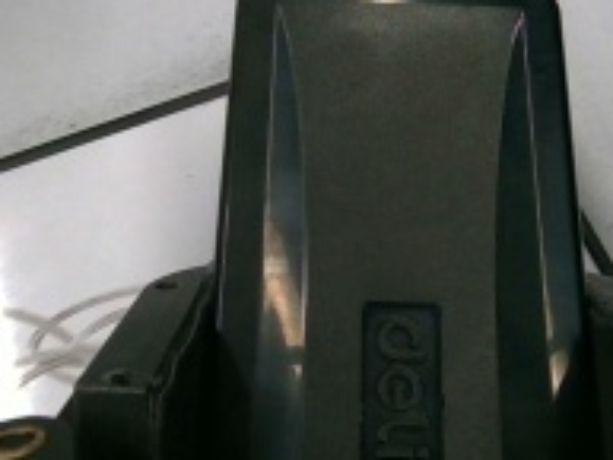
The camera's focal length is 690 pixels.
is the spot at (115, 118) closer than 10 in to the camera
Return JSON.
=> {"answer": true}
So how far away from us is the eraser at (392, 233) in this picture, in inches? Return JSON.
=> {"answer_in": 3.1}
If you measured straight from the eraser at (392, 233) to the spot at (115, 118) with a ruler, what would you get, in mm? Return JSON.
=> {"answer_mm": 93}
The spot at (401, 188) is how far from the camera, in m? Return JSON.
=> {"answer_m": 0.081}
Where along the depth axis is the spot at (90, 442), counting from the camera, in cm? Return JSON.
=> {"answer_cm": 6.3}
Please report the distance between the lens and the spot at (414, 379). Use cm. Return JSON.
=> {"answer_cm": 7.5}
